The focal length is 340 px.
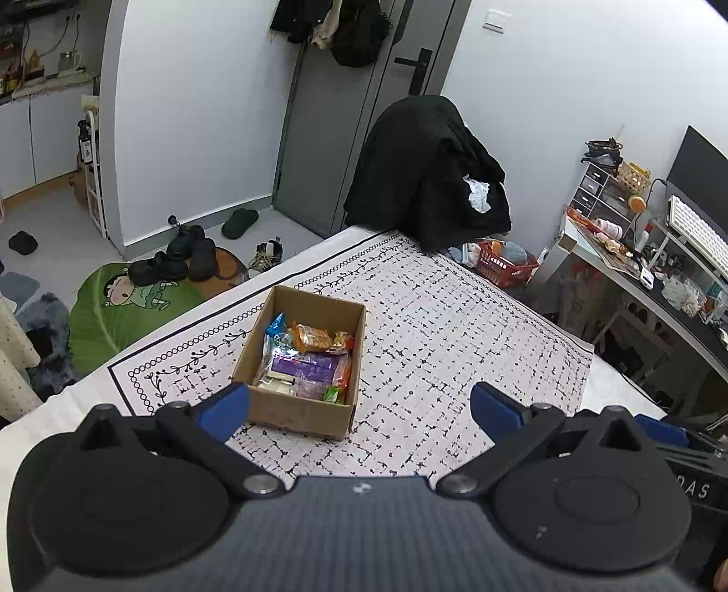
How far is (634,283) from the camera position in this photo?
2.006 feet

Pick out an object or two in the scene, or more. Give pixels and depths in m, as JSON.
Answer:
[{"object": "bed", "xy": [455, 319], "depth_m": 0.693}, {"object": "snacks", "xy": [310, 360], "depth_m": 0.472}, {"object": "box", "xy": [310, 410], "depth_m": 0.384}]

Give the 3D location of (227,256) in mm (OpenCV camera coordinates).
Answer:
(-588, -210, 1406)

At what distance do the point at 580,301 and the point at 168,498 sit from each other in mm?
1181

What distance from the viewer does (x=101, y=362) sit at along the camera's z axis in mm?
831

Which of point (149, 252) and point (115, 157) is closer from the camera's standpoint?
point (115, 157)

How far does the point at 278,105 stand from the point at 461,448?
164.8cm

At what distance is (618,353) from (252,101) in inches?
74.21

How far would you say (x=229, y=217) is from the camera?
1605mm

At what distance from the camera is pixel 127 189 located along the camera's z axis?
3.463ft

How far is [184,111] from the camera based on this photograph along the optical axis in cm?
107.0

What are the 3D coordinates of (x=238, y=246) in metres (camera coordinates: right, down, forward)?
(-0.569, -0.266, 1.491)

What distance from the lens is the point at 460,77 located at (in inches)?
39.79

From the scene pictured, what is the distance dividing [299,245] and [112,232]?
919 mm

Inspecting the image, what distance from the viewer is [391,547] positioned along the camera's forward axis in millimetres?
43

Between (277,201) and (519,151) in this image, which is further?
(277,201)

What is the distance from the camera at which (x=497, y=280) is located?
0.851 meters

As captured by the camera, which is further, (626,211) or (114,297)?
(114,297)
